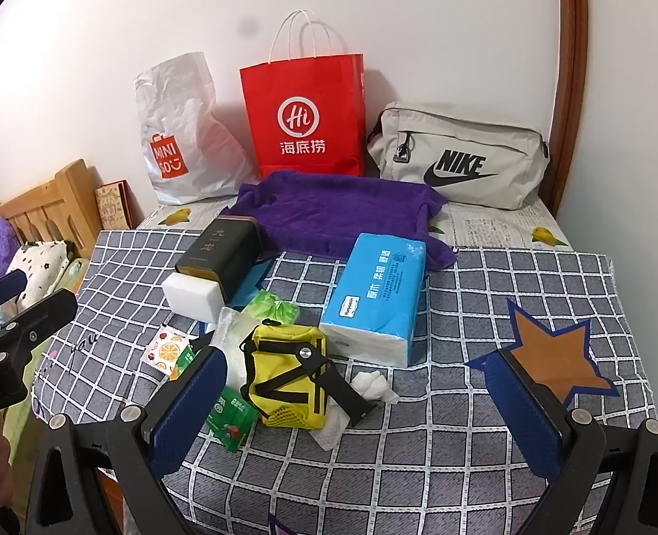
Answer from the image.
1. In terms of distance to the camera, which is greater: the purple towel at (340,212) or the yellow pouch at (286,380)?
The purple towel
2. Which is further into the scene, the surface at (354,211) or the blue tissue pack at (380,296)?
The surface at (354,211)
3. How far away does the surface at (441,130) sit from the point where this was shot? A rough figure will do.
0.50 m
